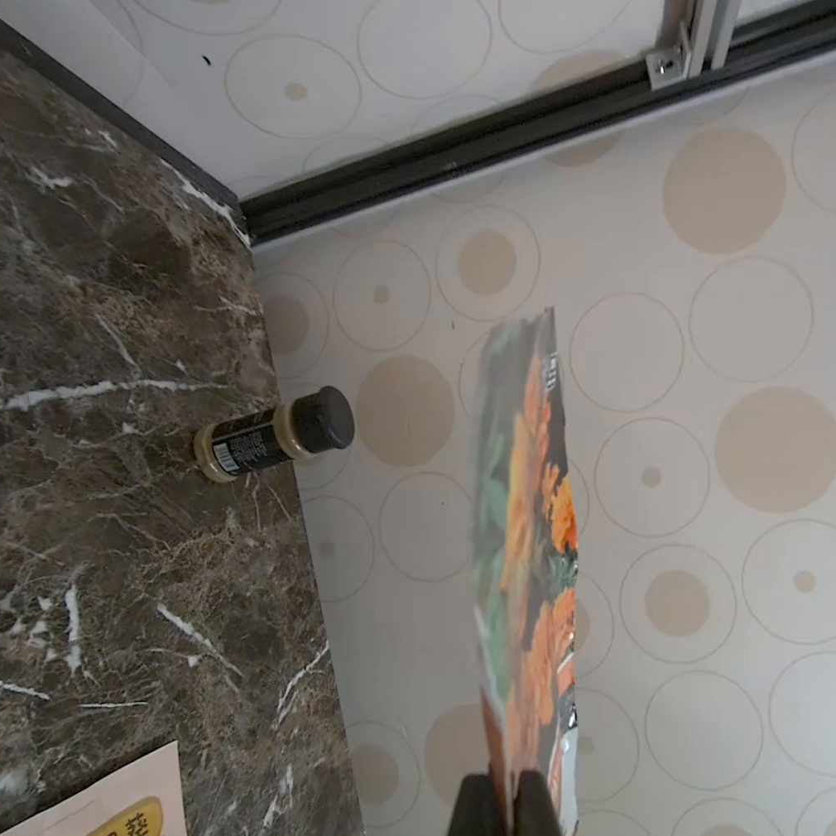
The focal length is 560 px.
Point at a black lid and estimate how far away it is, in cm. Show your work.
Location: (320, 412)
Endpoints: (296, 433), (352, 410)
Span in pixels = sqrt((352 - 296)**2 + (433 - 410)**2) = 61 px
True span ~ 4.0 cm
Depth = focal length * true span / span in pixels = 560 * 4.0 / 61 = 36.7 cm
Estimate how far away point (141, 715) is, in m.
0.308
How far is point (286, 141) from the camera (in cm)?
49.9
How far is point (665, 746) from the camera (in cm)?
52.6
